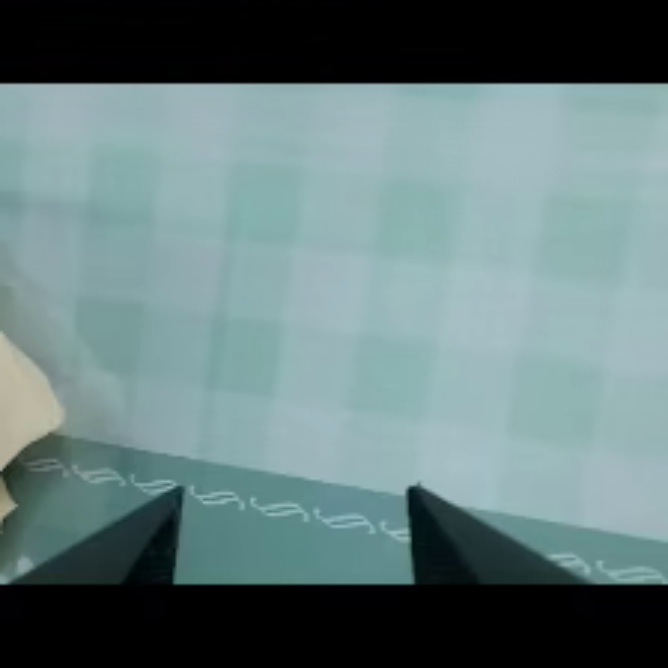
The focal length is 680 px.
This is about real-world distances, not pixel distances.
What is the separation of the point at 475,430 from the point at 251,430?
0.118 meters

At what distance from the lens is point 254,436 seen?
37.2 cm

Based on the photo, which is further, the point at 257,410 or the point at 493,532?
the point at 257,410

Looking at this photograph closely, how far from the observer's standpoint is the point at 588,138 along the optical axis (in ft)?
1.078

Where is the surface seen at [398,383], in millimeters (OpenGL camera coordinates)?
(56, -6, -355)

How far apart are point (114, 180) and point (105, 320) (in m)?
0.077

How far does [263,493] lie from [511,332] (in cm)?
15.5

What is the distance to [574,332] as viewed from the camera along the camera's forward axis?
1.105 ft

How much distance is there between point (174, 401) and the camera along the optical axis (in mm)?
379

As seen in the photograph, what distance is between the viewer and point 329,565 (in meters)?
0.368

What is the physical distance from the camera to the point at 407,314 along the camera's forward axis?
1.152 ft

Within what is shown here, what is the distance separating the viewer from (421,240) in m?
0.347

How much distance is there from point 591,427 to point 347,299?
0.137 m

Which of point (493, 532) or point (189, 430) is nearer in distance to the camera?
point (493, 532)

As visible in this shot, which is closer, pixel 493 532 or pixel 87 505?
pixel 493 532

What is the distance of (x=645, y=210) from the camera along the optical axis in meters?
0.326

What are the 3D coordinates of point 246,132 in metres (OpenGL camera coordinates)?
(-0.023, 0.125, -0.358)

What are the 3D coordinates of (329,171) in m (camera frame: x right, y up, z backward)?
(0.020, 0.103, -0.352)

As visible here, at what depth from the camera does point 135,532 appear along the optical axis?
0.157 m

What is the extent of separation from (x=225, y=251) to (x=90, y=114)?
0.107 m

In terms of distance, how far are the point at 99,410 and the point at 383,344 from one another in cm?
16.4
